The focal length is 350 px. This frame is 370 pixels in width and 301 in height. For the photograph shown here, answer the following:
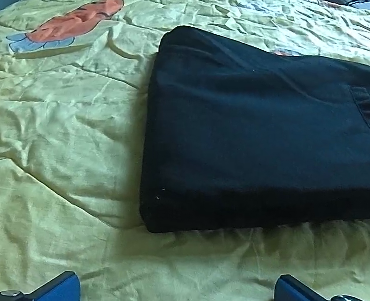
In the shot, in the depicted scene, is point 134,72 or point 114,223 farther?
point 134,72

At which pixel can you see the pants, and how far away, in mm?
(304, 144), 202 mm

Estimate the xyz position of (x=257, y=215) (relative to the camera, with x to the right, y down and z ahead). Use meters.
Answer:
(0.036, 0.032, 0.171)

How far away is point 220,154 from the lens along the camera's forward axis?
189 millimetres

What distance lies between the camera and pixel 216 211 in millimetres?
168

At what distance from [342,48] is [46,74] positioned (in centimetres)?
35.4

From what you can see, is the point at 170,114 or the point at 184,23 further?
the point at 184,23

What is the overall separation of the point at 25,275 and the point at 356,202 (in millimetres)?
175

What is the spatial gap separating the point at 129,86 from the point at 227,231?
164mm

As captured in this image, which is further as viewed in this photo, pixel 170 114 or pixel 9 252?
pixel 170 114

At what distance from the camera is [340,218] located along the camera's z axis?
17.9 centimetres

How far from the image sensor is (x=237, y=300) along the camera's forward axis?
0.475 ft

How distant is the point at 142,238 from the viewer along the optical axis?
0.170 metres

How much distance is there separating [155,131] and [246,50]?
147 mm

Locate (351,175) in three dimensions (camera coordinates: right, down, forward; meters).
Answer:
(0.091, 0.011, 0.176)

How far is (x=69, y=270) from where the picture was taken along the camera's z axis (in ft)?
0.501

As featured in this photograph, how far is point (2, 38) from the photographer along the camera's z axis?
373mm

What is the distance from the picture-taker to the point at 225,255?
6.43 inches
